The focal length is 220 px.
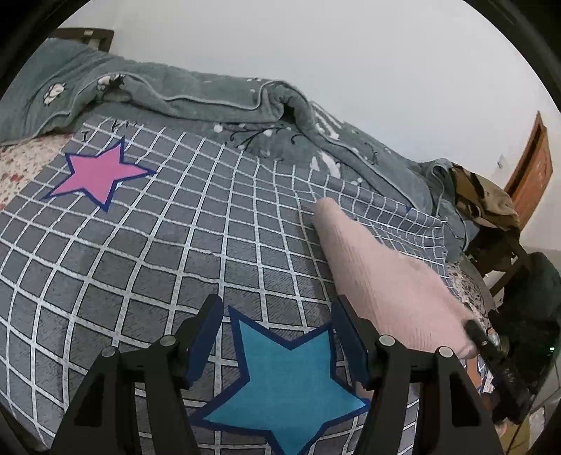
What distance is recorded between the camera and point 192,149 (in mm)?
356

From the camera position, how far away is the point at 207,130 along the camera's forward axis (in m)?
0.39

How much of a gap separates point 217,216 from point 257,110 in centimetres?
30.0

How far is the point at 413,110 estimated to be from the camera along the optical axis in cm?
68.9

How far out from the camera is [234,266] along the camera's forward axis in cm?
22.8

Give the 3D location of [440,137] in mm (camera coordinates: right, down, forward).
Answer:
(820, -535, 756)

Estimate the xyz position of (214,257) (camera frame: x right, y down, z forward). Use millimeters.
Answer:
(-68, 15, 225)

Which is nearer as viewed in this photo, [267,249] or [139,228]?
[139,228]

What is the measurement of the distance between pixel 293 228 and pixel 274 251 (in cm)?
8.1

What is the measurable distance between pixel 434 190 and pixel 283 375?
0.77 metres

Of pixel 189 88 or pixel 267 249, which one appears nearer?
pixel 267 249

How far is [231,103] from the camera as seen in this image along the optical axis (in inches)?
15.71

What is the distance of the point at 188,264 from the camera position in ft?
0.67

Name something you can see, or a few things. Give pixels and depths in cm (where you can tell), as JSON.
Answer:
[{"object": "rumpled grey-green blanket", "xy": [210, 102], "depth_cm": 37.7}, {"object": "bedspread", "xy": [175, 228], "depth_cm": 23.3}, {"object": "garment", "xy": [386, 280], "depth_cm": 22.3}, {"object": "wooden door", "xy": [533, 172]}]

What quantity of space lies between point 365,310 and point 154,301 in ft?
0.63

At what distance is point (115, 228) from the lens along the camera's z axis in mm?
185

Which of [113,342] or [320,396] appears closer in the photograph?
[113,342]

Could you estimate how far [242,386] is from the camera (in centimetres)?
13.9
